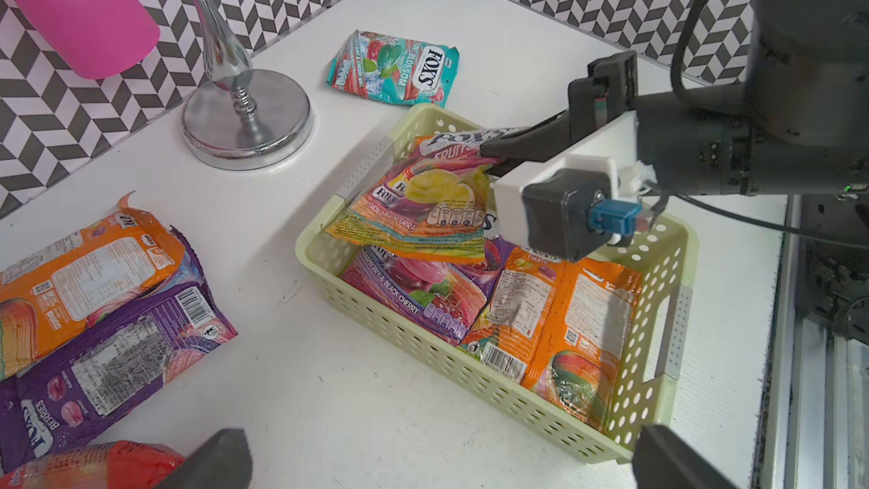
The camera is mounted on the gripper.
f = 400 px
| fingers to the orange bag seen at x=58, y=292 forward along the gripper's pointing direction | 19.8 cm |
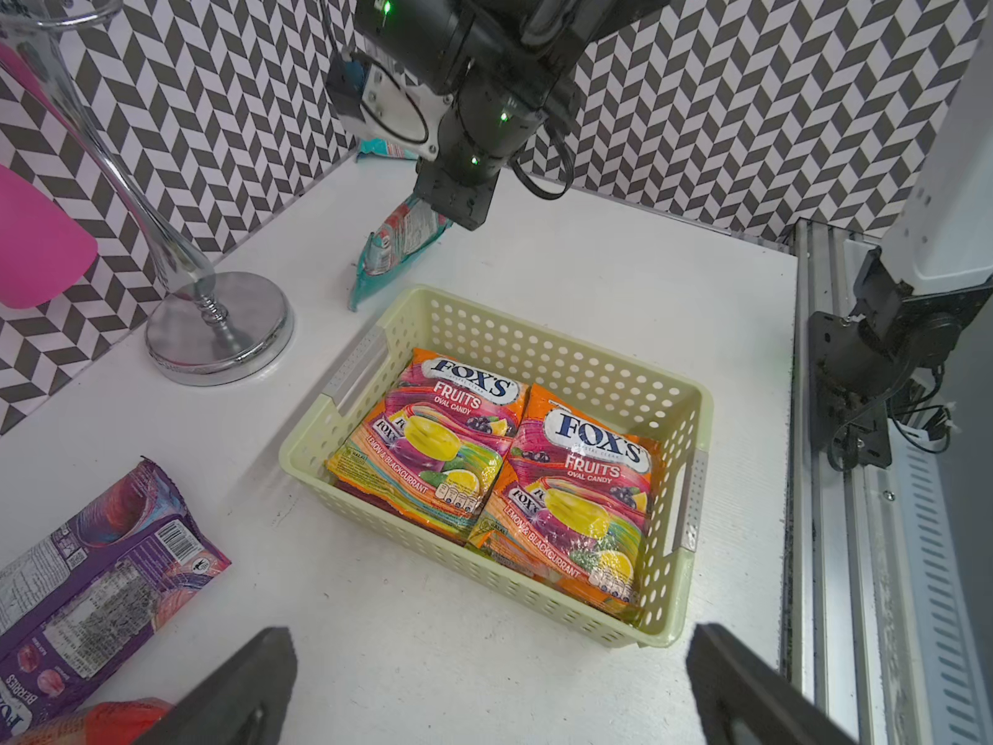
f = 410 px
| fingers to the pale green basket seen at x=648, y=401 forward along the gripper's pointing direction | 27.5 cm |
